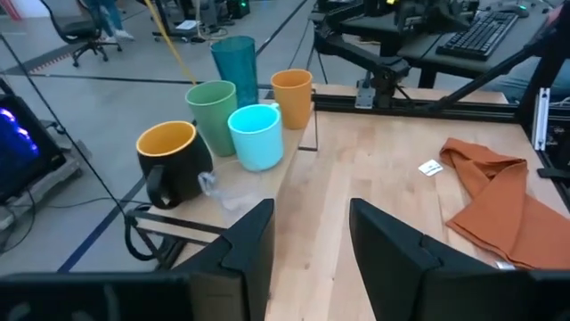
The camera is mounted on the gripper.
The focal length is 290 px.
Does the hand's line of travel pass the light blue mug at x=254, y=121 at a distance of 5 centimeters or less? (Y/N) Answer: N
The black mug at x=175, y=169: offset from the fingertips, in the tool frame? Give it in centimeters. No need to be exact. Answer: The fingertips will meet the black mug at x=175, y=169 after a gripper-frame move of 17 centimeters to the left, 9 centimeters down and 28 centimeters forward.
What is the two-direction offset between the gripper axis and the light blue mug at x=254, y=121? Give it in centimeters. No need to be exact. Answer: Shift 7 centimeters to the left and 5 centimeters down.
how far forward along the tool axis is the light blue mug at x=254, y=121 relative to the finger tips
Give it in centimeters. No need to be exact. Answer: I'd say 40 centimeters.
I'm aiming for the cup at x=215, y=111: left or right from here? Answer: Should be left.
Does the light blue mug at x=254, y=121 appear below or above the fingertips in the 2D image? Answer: The light blue mug at x=254, y=121 appears above the fingertips in the 2D image.
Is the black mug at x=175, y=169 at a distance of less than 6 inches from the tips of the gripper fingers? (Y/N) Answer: N
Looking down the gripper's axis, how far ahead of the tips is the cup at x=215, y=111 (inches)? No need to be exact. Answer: About 15 inches.
